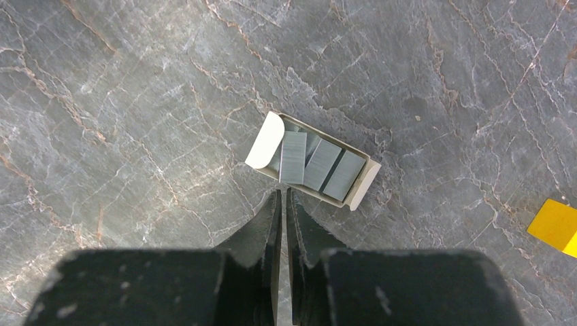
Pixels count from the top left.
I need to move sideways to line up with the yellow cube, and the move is 162 millimetres to the right.
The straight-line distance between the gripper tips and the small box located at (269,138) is 30 millimetres.
